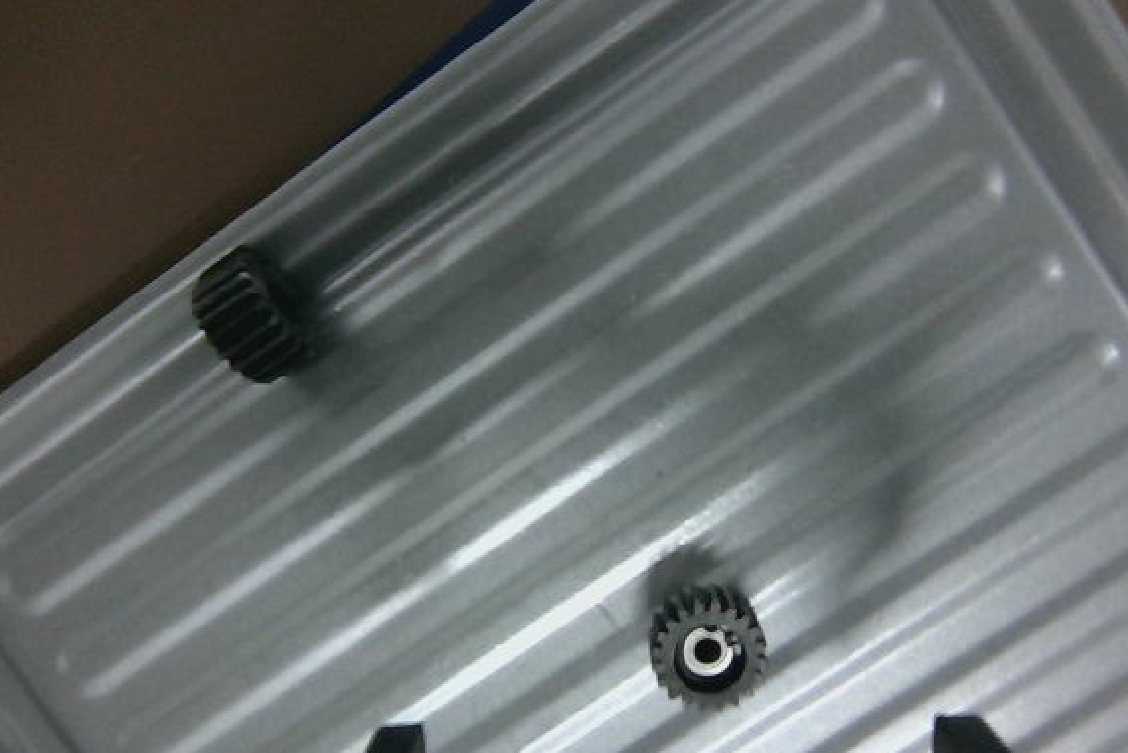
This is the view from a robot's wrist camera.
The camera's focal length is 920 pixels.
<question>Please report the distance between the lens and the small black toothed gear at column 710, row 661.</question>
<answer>17.4 cm</answer>
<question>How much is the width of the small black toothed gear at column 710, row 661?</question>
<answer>2.1 cm</answer>
